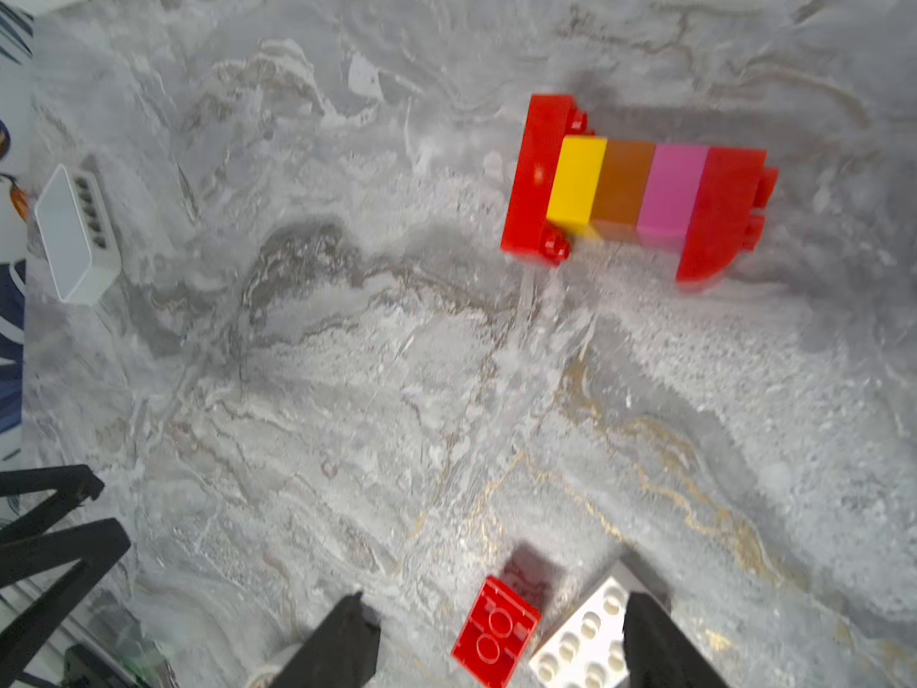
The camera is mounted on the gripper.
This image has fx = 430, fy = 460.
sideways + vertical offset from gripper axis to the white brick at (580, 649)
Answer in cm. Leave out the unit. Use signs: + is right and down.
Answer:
(3.7, 10.8)
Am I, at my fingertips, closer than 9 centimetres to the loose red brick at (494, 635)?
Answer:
No.
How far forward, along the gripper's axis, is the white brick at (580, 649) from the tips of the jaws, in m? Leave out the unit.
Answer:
0.064
